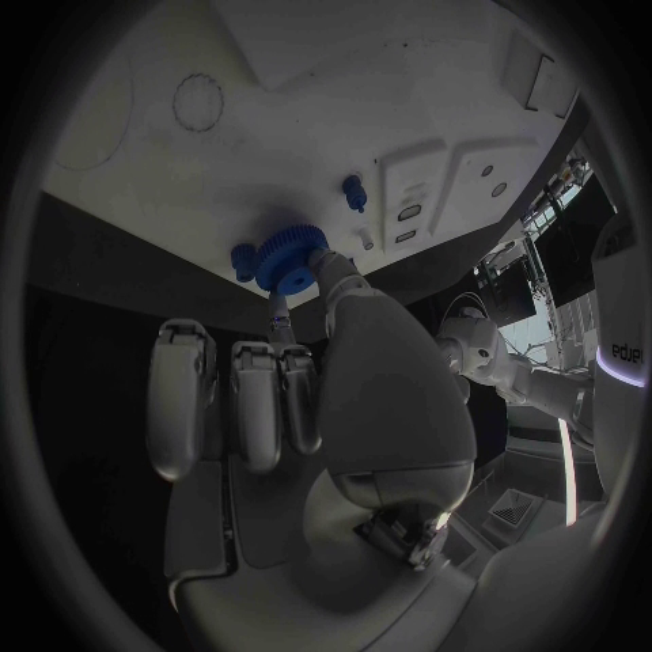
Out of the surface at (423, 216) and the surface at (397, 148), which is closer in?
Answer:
Should be the surface at (397, 148).
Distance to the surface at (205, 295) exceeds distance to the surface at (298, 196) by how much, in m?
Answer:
About 0.07 m.
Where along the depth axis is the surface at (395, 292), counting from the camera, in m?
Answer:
Estimated at 0.41 m.
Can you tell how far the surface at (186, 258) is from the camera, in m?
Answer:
0.12 m from the camera.
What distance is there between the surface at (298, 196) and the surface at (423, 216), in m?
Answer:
That's roughly 0.13 m.
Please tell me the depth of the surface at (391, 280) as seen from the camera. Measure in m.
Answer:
0.33 m or so.
